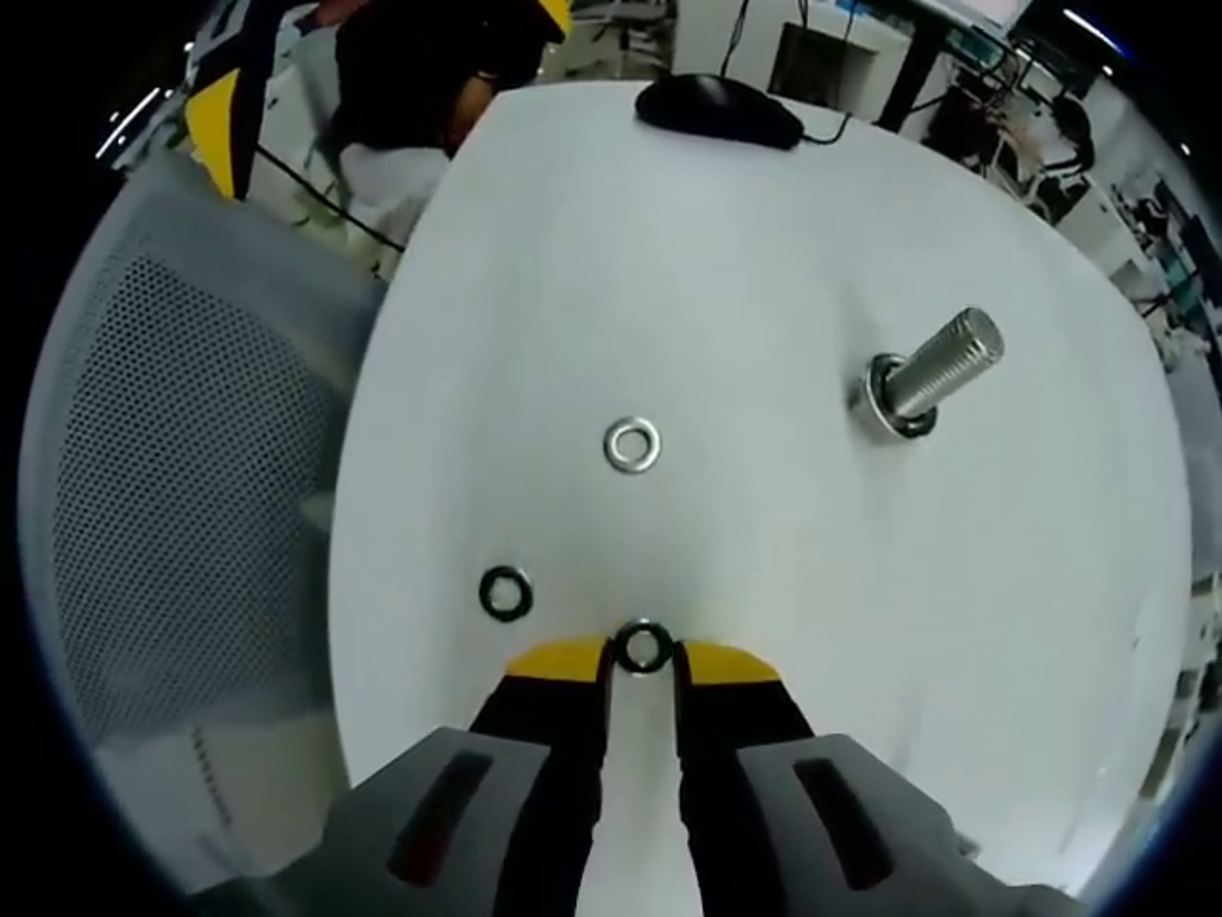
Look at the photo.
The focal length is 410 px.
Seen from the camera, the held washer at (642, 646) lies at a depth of twelve centimetres.
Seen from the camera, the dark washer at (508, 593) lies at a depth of thirteen centimetres.
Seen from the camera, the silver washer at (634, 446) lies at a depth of fourteen centimetres.
